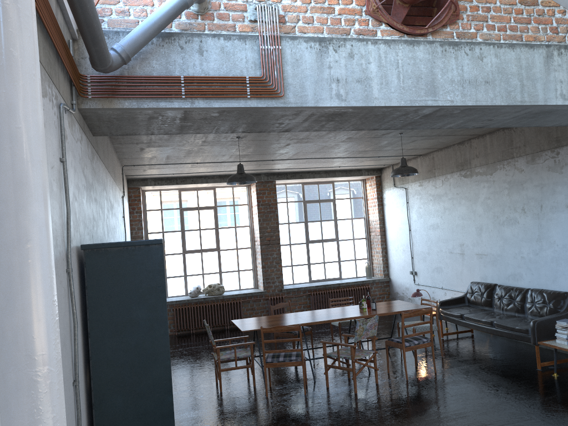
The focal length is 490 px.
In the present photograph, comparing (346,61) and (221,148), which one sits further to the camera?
(221,148)

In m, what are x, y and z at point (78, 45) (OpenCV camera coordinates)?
(-1.71, -1.39, 4.09)

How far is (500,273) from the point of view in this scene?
9305mm

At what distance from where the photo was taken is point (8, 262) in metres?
1.20

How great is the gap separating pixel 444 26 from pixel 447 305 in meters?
6.05

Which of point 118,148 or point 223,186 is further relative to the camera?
point 223,186

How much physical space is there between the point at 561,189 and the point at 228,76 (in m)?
6.02

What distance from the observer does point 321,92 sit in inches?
182

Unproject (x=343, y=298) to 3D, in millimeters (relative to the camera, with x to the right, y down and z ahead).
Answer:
(1169, 1696, 9737)

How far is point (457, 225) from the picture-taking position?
10519mm

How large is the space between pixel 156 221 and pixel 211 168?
2662mm

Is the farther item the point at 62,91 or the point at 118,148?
the point at 118,148

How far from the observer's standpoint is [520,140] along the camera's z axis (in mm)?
8578

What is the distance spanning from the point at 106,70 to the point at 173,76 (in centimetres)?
61

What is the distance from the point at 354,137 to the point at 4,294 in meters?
8.07

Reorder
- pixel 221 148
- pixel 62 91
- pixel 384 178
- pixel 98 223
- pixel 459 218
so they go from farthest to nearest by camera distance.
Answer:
1. pixel 384 178
2. pixel 459 218
3. pixel 221 148
4. pixel 98 223
5. pixel 62 91

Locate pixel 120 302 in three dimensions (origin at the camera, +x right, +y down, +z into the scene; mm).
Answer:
(-1178, 642, 3546)

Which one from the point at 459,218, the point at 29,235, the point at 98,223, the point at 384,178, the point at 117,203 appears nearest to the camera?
the point at 29,235

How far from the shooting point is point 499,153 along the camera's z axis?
29.9ft

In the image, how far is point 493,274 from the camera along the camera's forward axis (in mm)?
9480

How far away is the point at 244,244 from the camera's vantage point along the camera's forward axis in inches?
534

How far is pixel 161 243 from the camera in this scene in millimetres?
3632

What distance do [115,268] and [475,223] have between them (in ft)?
26.7
